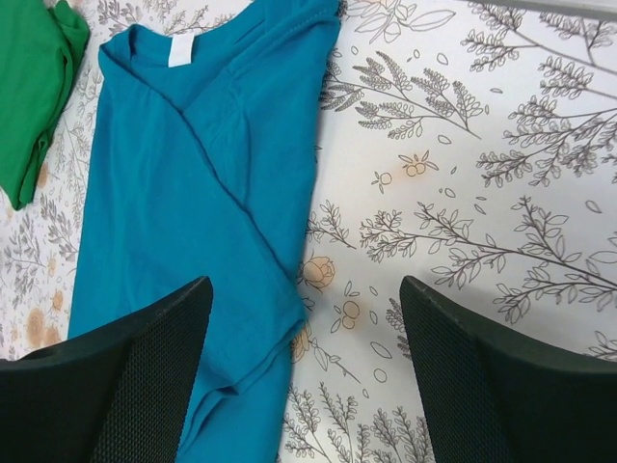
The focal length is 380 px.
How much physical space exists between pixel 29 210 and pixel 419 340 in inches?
17.87

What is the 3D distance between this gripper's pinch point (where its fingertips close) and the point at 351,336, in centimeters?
4.8

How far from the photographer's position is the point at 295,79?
0.652ft

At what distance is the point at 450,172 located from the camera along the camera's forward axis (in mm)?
161

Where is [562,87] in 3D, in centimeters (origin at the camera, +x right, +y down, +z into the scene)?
(9.5, -5.6, 14.0)

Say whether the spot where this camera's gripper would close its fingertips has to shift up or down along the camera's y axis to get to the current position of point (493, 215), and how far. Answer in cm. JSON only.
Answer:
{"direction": "up", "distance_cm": 2.7}

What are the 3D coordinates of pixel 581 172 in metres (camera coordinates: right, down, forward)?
(0.098, -0.023, 0.135)

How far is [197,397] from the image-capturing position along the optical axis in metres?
0.208

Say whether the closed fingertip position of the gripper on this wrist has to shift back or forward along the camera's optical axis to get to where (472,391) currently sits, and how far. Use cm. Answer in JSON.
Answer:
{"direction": "back", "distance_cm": 6.7}

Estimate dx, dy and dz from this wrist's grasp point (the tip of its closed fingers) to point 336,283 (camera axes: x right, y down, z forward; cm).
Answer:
(1.5, 0.4, 3.8)

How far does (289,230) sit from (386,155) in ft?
0.202

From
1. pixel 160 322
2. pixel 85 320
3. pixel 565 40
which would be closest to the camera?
pixel 160 322

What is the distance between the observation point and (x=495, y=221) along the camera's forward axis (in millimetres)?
150

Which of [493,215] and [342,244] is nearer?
[493,215]

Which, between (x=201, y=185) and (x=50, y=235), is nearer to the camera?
(x=201, y=185)

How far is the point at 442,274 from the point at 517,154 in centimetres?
5.6

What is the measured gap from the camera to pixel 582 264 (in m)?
0.132

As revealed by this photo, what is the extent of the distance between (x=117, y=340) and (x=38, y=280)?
383mm

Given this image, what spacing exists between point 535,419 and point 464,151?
0.121 m

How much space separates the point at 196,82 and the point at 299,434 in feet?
0.736

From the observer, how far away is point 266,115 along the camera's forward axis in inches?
8.23

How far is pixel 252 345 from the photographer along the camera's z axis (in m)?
0.204

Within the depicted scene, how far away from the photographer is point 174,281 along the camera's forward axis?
0.244 m

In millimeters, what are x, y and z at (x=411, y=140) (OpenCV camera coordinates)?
(47, -43, 172)

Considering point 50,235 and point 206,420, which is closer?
point 206,420

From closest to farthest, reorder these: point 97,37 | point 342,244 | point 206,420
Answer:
point 342,244 → point 206,420 → point 97,37

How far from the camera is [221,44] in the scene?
0.803ft
